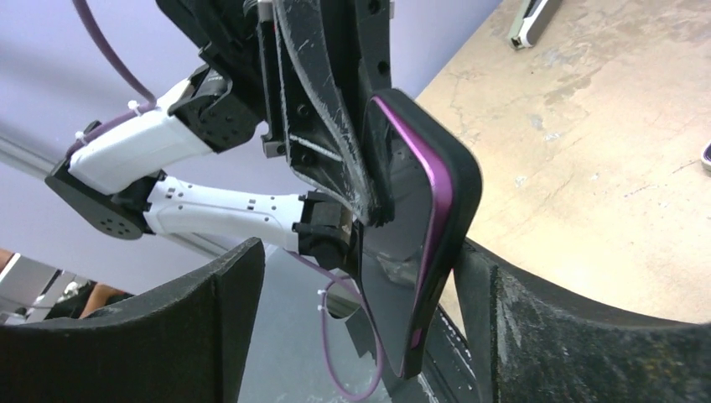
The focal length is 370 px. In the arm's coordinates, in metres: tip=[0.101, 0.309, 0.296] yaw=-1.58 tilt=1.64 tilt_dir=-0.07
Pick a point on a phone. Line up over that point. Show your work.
Phone: pixel (413, 245)
Where the gripper would land: (397, 271)
Error right in the image: about 0.020 m
Error up in the image: about -0.005 m, after correcting for the viewing angle (in raw pixels, the point is above the landing spot)
Image right, in the arm's axes = (cos(yaw), sin(yaw)) = (cos(-1.58), sin(-1.58)) = (-0.009, -1.000)
Image up, in the arm's axes = (-sin(yaw), cos(yaw)) = (1.000, -0.009)
Move = error right * image right + error up * image up = 0.020 * (-0.009, -1.000) + (-0.005) * (1.000, -0.009) = (-0.005, -0.020) m
New position = tip + move = (0.101, 0.309) + (-0.005, -0.020) = (0.096, 0.289) m
Length of the move = sqrt((-0.005)^2 + (-0.020)^2) = 0.021 m
Lined up already (within 0.02 m)? 0.021 >= 0.02, so no
